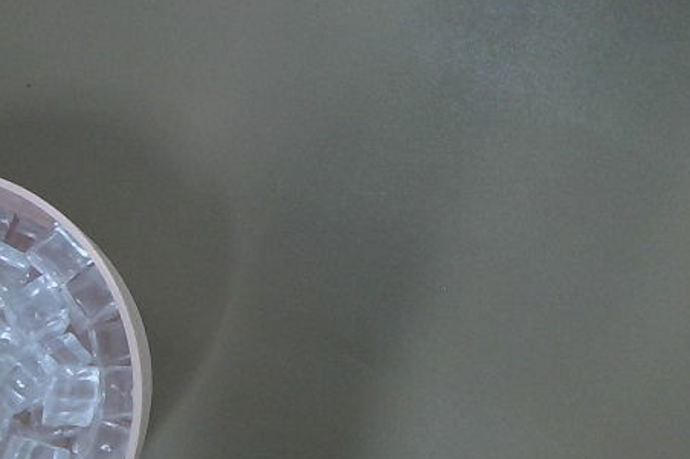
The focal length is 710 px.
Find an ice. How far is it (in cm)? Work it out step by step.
Position in the image: (55, 253)
Edges: (39, 237), (75, 273)
Size in pixels = √((75 − 39)² + (273 − 237)²) = 51 px
Physical size ≈ 2.3 cm
Depth = focal length × physical size ÷ size in pixels = 710 × 2.3 ÷ 51 = 32.0 cm
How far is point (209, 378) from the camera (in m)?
0.384
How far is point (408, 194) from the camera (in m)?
0.379
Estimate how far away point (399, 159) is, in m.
0.381
